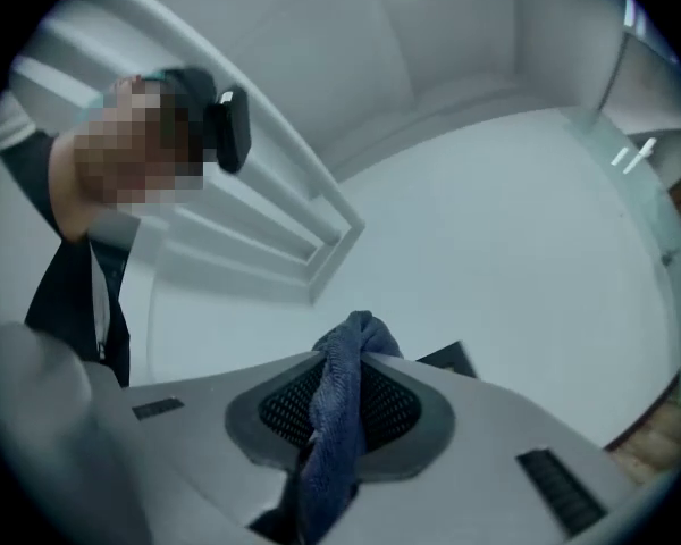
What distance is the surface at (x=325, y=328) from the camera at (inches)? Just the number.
42.8

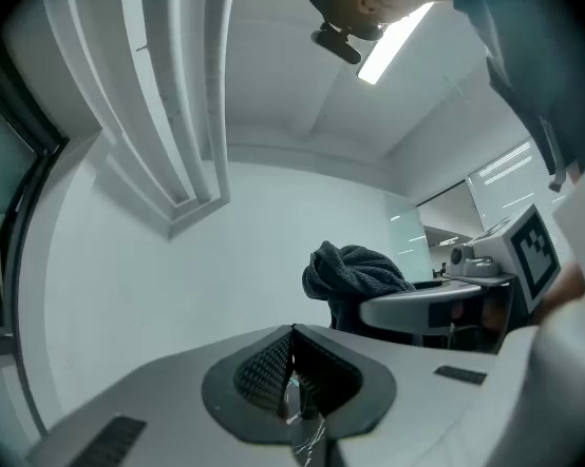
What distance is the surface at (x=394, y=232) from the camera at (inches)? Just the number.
74.1

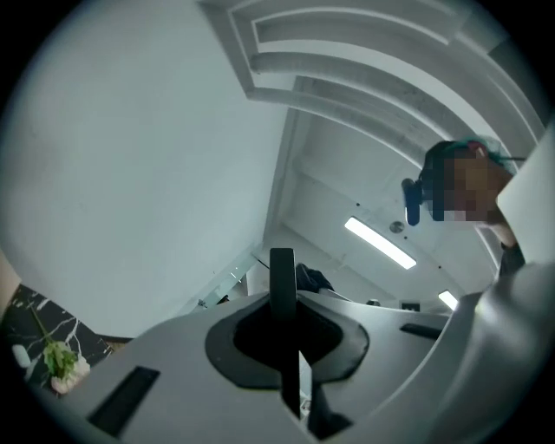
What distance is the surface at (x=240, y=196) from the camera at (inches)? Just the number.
47.7

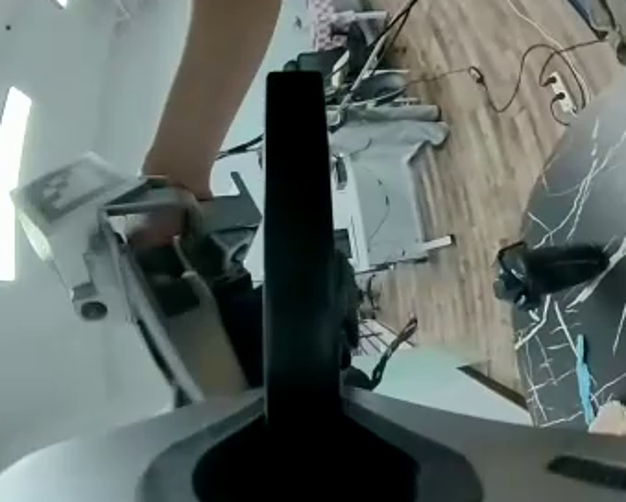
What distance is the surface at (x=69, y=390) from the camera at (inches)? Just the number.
69.1

